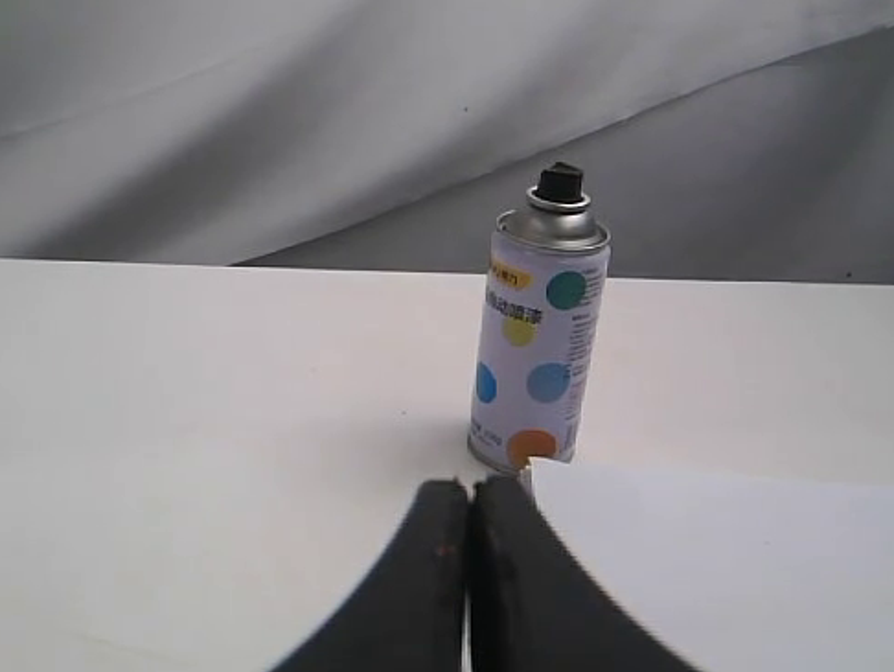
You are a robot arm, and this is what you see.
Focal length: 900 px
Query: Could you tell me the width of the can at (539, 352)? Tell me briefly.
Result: To fit around the can at (539, 352), the fingers should spread 5.8 cm.
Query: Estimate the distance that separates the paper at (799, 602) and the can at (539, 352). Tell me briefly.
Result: The Euclidean distance from the paper at (799, 602) to the can at (539, 352) measures 16.2 cm.
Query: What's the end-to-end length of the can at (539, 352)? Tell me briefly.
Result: Physically, the can at (539, 352) is about 15.6 cm in length.
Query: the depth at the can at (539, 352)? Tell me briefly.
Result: The z-distance from the camera to the can at (539, 352) is 44.0 cm.
